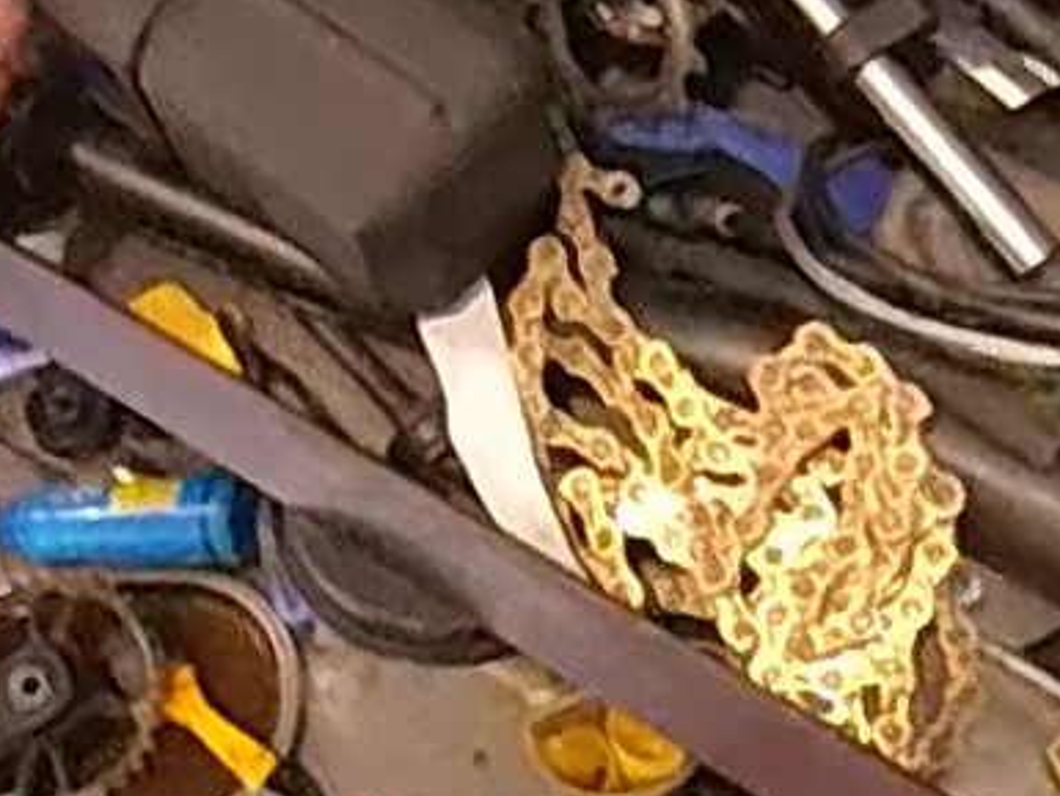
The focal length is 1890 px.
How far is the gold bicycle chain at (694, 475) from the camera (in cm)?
43.2
